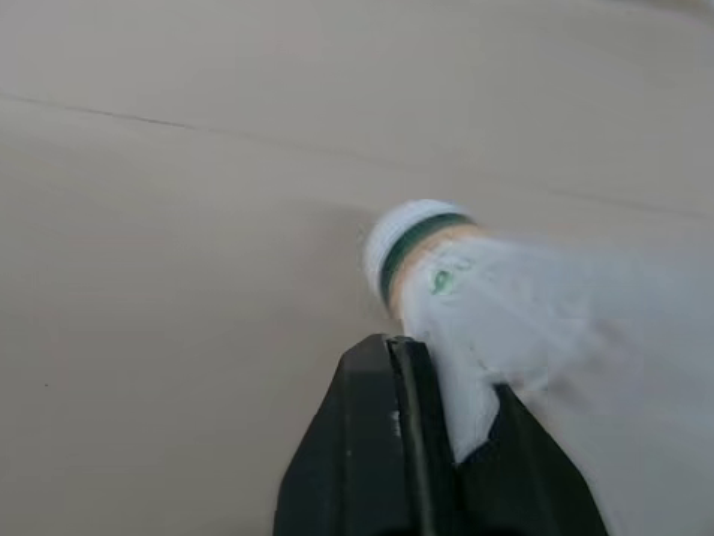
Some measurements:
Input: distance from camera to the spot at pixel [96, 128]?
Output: That's 0.15 m.
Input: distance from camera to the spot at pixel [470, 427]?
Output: That's 0.06 m.
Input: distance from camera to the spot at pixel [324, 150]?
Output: That's 0.15 m.
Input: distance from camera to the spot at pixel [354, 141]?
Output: That's 0.16 m.
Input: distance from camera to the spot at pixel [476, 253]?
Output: That's 0.10 m.
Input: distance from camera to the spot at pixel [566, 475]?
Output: That's 0.06 m.
